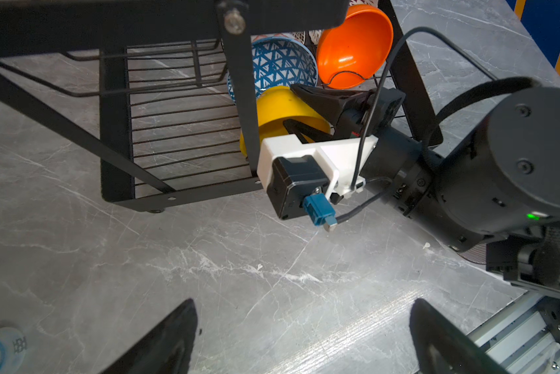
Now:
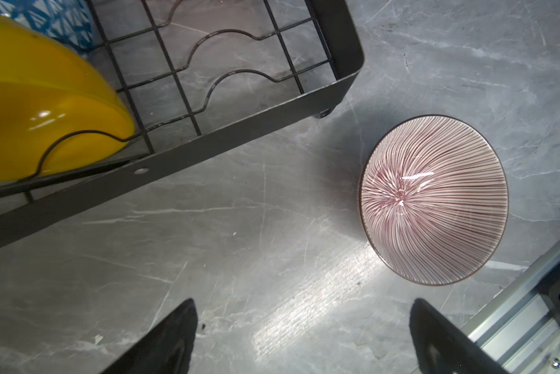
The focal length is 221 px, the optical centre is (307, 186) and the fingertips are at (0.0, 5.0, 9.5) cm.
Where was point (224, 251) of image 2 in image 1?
[339, 231]
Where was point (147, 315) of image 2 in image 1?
[290, 259]
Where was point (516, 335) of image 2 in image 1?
[521, 341]
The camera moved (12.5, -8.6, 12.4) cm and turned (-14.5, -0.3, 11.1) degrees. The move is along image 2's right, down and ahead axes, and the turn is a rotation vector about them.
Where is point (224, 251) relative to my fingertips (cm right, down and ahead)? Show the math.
In image 1: (339, 231)
Lens distortion: small
With the camera's turn undone = (339, 231) rotated by (14.5, 0.3, -11.1) degrees = (342, 168)
Disparity in x = 342 - 224 = 118 px
Pixels from centre = 342 - 307 = 35 px
Depth = (focal length · move right - pixels from centre · move ahead) / disparity = (221 · 12.5 - 35 · 12.4) / 118 = (2762.5 - 434) / 118 = 2328.5 / 118 = 19.7 cm
Right of the camera ≈ -7.4 cm
Down from the camera ≈ 5.4 cm
From the fingertips = (right, down, depth) - fingertips = (-7.4, 5.4, 19.7) - (0.0, 5.0, 9.5) = (-7.4, 0.4, 10.2) cm
Between the fingers? no
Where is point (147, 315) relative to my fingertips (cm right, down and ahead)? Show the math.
In image 1: (290, 259)
Lens distortion: small
With the camera's turn undone = (290, 259) rotated by (14.5, 0.3, -11.1) degrees = (300, 203)
Disparity in x = 300 - 147 = 153 px
Pixels from centre = 300 - 307 = -7 px
Depth = (focal length · move right - pixels from centre · move ahead) / disparity = (221 · 12.5 - (-7) · 12.4) / 153 = (2762.5 - (-86.8)) / 153 = 2849.3 / 153 = 18.6 cm
Right of the camera ≈ -13.4 cm
Down from the camera ≈ 10.2 cm
From the fingertips = (right, down, depth) - fingertips = (-13.4, 10.2, 18.6) - (0.0, 5.0, 9.5) = (-13.4, 5.2, 9.1) cm
Between the fingers? no
